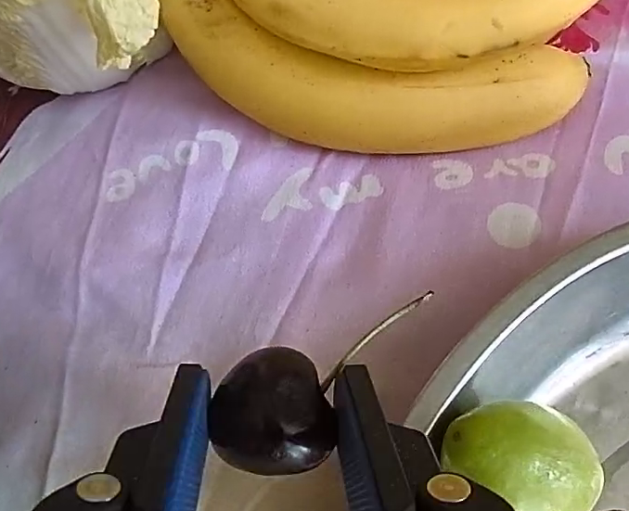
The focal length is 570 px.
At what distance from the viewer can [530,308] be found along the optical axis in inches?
6.04

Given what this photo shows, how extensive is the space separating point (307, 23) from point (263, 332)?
0.106 meters

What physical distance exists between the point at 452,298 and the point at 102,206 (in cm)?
14.1

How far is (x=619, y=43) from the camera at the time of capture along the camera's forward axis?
22.4 centimetres

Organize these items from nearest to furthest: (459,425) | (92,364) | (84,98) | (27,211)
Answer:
1. (459,425)
2. (92,364)
3. (27,211)
4. (84,98)

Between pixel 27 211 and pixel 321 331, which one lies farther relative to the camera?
pixel 27 211

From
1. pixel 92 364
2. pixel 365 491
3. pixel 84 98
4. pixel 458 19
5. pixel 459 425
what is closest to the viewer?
pixel 365 491

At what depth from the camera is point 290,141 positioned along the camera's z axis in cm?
22.4

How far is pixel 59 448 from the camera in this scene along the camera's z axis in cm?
18.4

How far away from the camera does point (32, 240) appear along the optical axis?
22.0cm

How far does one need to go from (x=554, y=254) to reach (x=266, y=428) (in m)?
0.123

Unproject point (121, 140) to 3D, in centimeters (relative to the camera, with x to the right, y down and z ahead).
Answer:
(-8.2, -4.9, 23.1)

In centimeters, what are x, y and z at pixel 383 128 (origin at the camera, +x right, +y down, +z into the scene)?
(2.6, -4.6, 20.5)

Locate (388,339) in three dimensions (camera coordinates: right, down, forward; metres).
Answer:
(0.024, 0.028, 0.186)

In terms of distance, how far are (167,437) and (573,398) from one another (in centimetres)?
13.4

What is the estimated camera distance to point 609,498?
0.156 metres

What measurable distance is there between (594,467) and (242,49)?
182mm

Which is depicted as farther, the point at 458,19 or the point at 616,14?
the point at 616,14

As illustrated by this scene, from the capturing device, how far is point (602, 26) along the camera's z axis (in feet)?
0.754

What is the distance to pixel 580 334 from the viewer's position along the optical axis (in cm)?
16.8

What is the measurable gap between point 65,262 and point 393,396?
13.7 cm

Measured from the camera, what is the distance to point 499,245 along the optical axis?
193 millimetres
